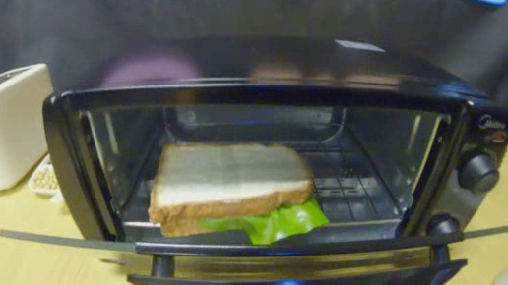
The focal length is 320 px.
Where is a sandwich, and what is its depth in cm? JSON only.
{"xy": [230, 187], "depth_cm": 22.1}
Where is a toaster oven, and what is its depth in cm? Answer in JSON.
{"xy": [397, 133], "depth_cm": 26.7}
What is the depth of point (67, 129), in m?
0.17
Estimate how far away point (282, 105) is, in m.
0.18
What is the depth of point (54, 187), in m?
0.36
